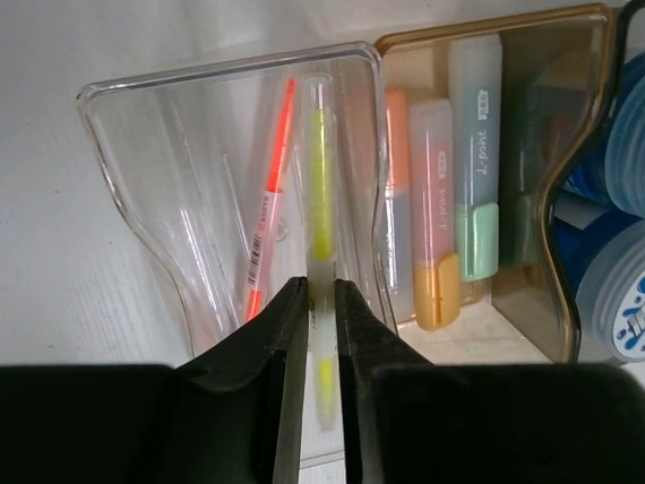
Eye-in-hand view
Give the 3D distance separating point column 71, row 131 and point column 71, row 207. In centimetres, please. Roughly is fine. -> 3 centimetres
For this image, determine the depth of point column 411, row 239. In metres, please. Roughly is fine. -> 0.21 metres
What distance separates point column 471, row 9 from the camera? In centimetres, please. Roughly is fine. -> 19 centimetres
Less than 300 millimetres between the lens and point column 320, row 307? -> yes
